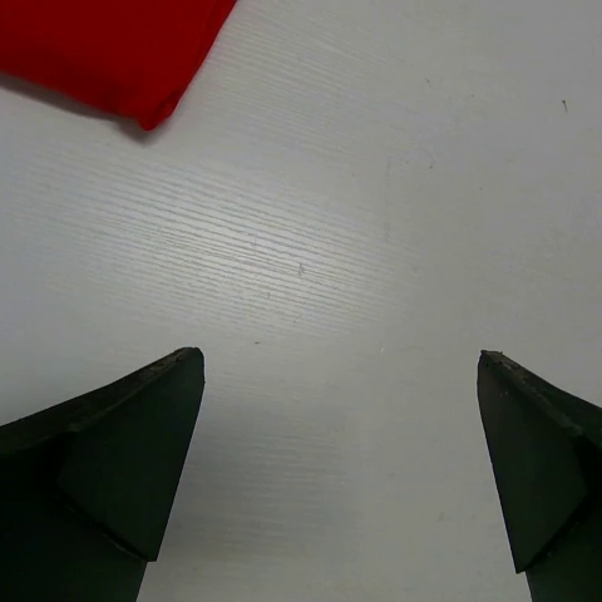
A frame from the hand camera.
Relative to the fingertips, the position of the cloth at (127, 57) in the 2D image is higher.
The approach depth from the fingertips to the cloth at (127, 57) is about 172 millimetres.
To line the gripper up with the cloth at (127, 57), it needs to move 112 millimetres to the left.
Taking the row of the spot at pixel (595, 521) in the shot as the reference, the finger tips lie above it.
